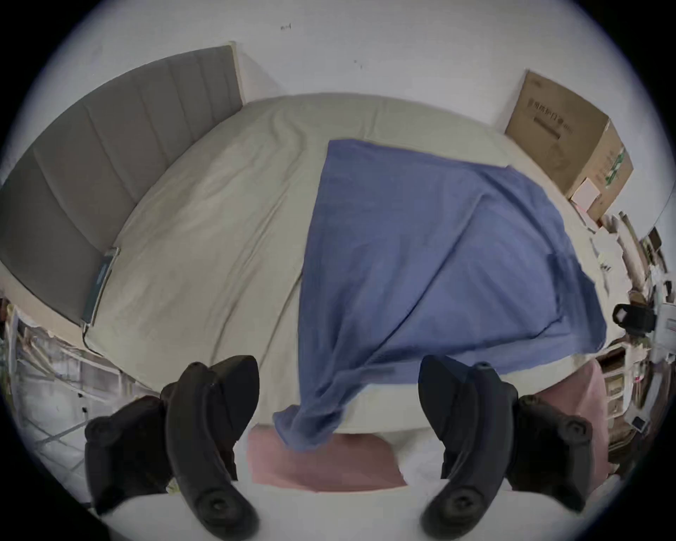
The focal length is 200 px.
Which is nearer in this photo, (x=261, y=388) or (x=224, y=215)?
(x=261, y=388)

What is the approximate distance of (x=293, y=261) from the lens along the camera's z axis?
231mm

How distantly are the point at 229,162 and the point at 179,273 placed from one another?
10.90 inches

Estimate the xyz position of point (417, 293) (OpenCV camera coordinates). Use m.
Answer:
(0.088, 0.025, 0.213)

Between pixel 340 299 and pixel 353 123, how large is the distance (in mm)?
511

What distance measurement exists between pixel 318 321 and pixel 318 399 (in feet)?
0.249

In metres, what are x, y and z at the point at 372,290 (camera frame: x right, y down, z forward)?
(0.037, 0.020, 0.214)

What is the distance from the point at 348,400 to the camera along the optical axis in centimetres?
15.7

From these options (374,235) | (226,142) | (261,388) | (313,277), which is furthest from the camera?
(226,142)

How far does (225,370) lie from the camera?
2.79 inches

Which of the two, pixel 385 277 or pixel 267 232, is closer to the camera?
pixel 385 277

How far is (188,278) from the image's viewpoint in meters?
0.219

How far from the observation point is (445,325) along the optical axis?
19.5cm

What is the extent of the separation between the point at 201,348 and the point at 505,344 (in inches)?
14.04

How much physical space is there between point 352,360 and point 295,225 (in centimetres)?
18.1

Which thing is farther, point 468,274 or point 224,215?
point 224,215

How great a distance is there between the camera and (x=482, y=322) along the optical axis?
0.196m

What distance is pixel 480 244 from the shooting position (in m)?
0.253

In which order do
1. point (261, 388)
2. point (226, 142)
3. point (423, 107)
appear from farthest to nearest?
point (423, 107)
point (226, 142)
point (261, 388)

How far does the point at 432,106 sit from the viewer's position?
28.06 inches

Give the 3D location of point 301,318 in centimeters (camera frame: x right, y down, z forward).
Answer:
(-3.7, 4.7, 19.7)

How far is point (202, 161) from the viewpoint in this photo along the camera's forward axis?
14.83 inches

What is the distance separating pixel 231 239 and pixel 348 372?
223mm
